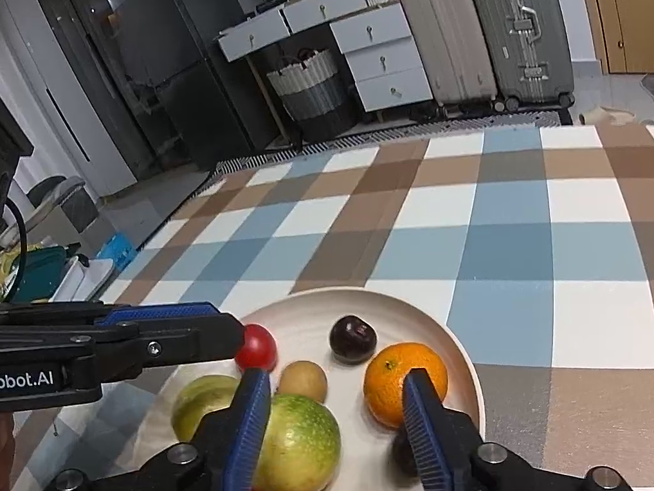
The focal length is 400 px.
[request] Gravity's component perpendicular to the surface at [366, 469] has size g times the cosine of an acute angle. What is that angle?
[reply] 1°.
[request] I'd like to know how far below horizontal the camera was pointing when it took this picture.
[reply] 31°.
